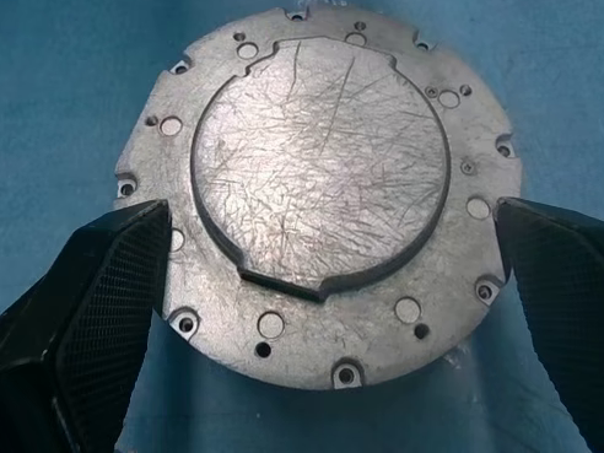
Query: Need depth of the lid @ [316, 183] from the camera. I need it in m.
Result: 0.100 metres.
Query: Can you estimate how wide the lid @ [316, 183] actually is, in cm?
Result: 8.1 centimetres.
